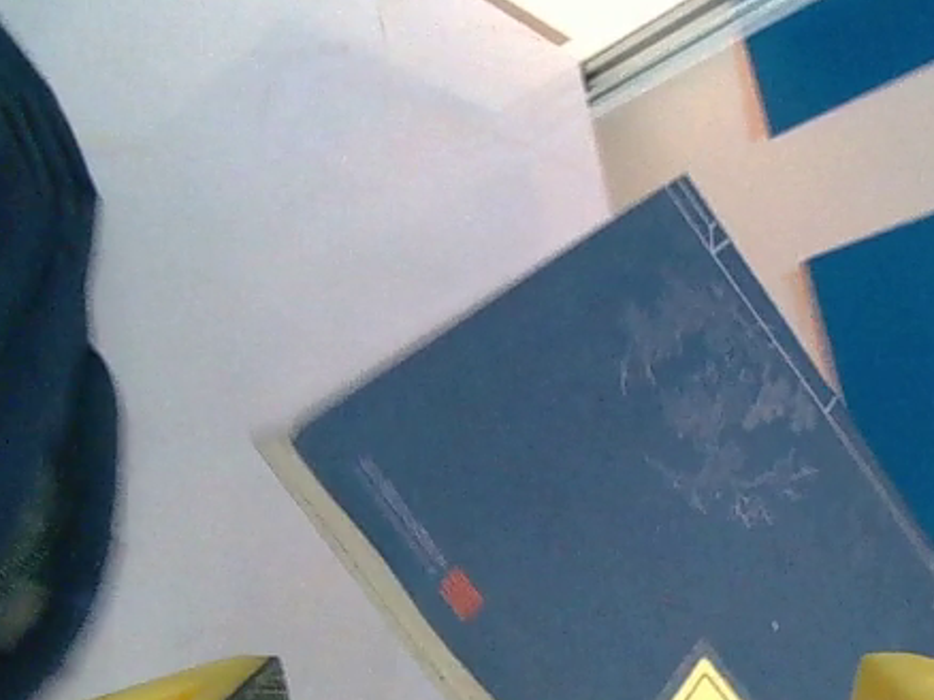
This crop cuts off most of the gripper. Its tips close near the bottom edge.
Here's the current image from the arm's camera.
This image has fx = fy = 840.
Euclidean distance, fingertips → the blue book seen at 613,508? 7 cm
